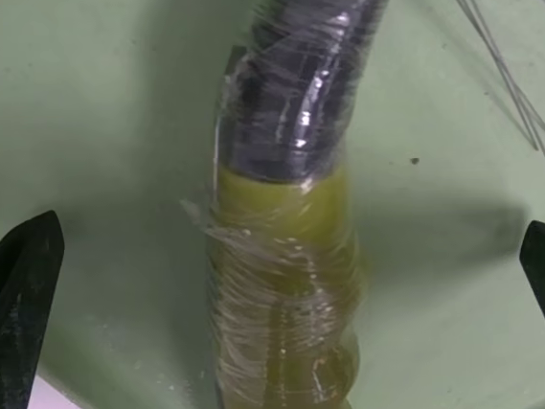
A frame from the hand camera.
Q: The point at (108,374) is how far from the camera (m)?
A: Approx. 0.145 m.
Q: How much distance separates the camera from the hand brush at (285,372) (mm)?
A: Approx. 109 mm.
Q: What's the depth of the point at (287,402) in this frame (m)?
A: Approx. 0.113 m.
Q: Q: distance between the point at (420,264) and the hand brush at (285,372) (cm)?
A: Approx. 4.3 cm.
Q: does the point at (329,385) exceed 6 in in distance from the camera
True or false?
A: False.
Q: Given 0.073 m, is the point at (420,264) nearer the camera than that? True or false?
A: False.
